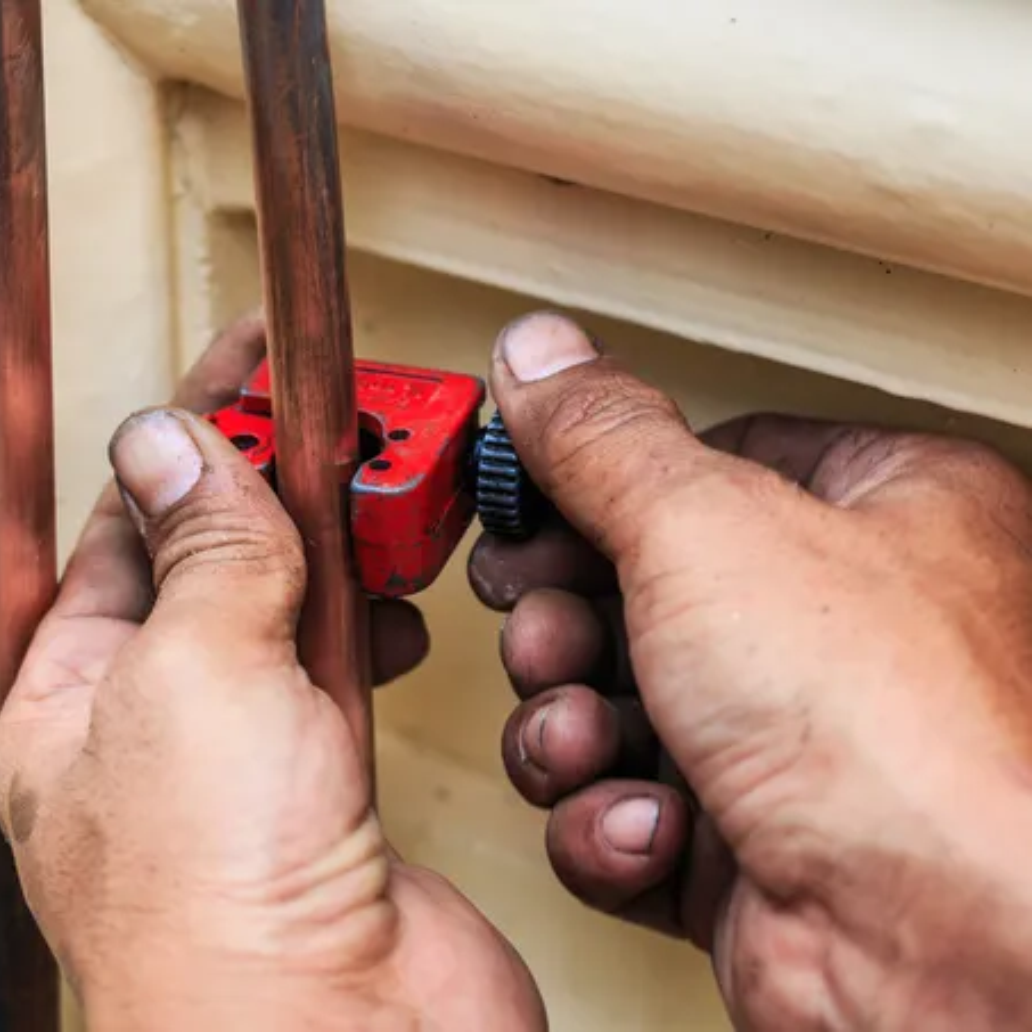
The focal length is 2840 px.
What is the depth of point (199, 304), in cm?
47.8
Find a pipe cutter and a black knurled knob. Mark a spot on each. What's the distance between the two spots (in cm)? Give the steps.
Pipe cutter: at (408, 470), depth ≈ 40.3 cm
Black knurled knob: at (504, 486), depth ≈ 41.4 cm
Difference in the image plane ≈ 1.4 cm
Depth difference = 41.4 - 40.3 = 1.1 cm
Distance = sqrt(difference in the image plane^2 + depth difference^2) = sqrt(1.4^2 + 1.1^2) = 1.8 cm
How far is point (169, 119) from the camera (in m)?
0.461
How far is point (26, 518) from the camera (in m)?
0.418
